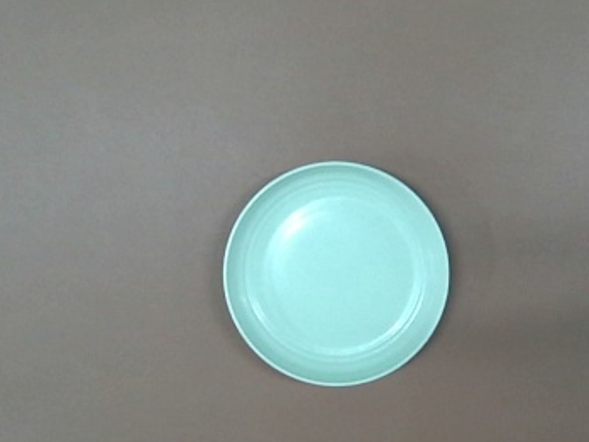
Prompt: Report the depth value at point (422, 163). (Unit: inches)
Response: The camera is 23.3 in from point (422, 163).

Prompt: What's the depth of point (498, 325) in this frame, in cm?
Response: Close to 59.2 cm.

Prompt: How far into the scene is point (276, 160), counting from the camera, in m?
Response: Point (276, 160) sits about 0.601 m away.

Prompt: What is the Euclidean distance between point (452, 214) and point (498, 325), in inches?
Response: About 4.4 in.

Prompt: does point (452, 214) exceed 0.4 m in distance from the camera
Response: yes

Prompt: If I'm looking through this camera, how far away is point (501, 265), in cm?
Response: About 58.9 cm.

